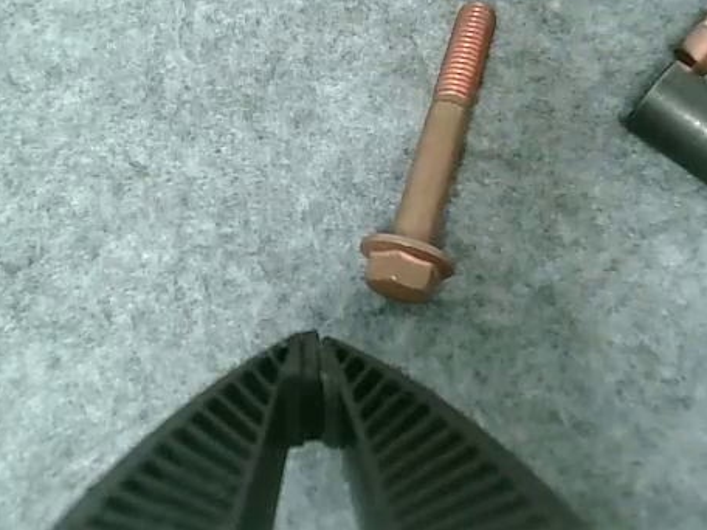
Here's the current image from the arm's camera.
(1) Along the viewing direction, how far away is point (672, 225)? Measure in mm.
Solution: About 159 millimeters
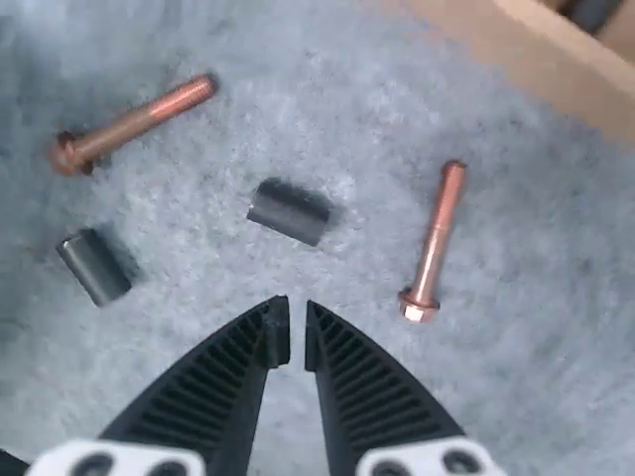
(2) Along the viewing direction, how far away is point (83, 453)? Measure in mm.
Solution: About 71 millimeters
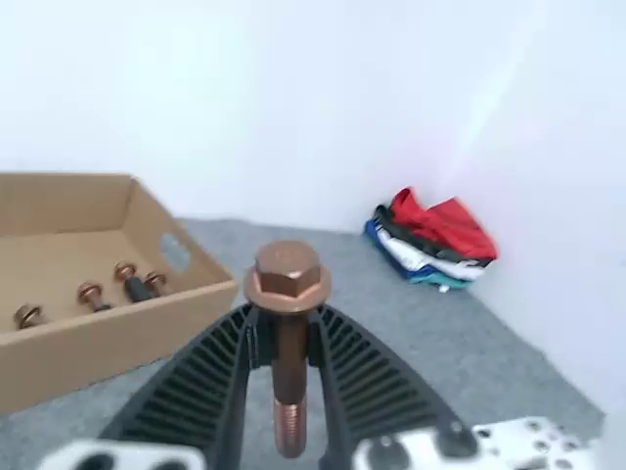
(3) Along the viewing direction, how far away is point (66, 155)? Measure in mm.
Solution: About 463 millimeters
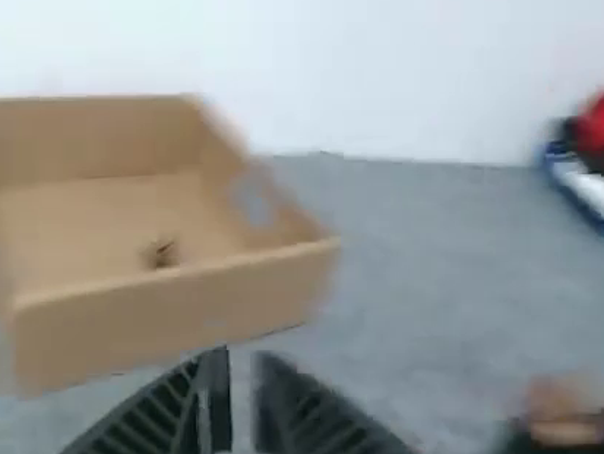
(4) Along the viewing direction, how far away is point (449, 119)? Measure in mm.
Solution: About 685 millimeters
